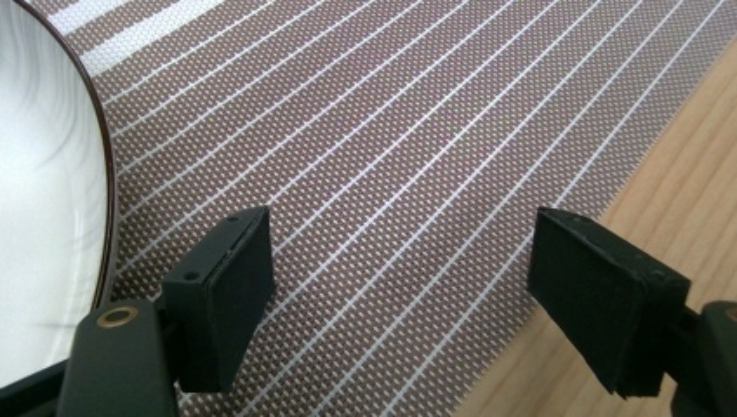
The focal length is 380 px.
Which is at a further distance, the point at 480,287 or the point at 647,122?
the point at 647,122

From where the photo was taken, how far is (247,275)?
7.7 centimetres

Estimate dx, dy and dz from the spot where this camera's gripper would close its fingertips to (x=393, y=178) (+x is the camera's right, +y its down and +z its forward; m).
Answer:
(-0.002, -0.017, 0.007)

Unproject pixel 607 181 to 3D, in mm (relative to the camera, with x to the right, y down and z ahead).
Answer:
(80, -9, 126)

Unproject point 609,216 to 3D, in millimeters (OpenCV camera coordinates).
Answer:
(78, 2, 121)

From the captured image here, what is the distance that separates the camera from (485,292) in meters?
0.11

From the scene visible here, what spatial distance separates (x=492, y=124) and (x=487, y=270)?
5.2 centimetres

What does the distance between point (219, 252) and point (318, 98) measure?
3.01 inches

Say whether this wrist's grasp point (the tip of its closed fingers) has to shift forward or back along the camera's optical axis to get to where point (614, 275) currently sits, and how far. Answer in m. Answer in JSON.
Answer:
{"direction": "back", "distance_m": 0.047}

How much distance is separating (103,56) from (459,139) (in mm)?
126

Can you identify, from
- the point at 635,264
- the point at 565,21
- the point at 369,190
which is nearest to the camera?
the point at 635,264

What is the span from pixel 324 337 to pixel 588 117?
119 millimetres

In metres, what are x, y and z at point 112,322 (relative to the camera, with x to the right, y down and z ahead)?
(-0.041, 0.018, 0.059)

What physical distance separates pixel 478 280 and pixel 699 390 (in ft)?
0.18

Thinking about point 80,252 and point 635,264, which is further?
point 80,252

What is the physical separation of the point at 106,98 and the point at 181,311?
98mm

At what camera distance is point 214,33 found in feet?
0.45

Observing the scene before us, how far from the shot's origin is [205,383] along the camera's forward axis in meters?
0.07

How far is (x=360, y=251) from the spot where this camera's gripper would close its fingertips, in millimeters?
13

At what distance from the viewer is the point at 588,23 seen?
6.07 inches

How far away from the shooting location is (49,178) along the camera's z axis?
10.2cm

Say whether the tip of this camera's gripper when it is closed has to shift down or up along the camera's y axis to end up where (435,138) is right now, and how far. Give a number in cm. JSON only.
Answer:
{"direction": "up", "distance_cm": 3.1}

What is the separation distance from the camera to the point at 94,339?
0.06 m

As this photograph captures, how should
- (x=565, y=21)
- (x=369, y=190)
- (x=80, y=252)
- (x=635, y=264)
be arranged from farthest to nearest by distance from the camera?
(x=565, y=21) > (x=369, y=190) > (x=80, y=252) > (x=635, y=264)

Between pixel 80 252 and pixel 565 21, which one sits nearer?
pixel 80 252

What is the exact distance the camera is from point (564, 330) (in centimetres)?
8.2

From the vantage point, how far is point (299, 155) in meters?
0.12
